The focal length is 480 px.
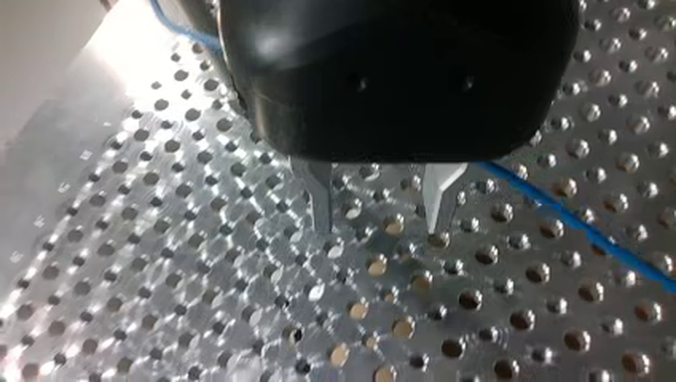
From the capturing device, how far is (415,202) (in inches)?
8.33

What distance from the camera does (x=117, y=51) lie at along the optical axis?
27.9 centimetres

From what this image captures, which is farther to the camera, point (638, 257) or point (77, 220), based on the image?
point (77, 220)

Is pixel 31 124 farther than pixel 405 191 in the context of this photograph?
Yes

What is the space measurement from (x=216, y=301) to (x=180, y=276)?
22 mm

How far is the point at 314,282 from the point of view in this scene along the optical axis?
0.673 ft

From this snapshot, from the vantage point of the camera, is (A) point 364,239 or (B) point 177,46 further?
(B) point 177,46

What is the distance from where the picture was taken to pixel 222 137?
0.243m

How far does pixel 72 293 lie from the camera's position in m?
0.222

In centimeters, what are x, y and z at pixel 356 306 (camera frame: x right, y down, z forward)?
(0.5, 4.2, 20.0)

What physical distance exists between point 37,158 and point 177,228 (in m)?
0.097

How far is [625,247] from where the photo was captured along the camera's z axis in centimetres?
18.9

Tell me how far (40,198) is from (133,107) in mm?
65

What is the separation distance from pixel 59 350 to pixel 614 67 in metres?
0.278

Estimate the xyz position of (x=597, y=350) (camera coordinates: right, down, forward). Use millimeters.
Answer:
(92, 53, 177)

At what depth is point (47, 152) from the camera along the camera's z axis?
0.258m

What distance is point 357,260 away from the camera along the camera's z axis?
20.6cm

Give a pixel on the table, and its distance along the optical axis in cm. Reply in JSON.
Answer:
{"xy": [160, 279], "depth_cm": 21.8}
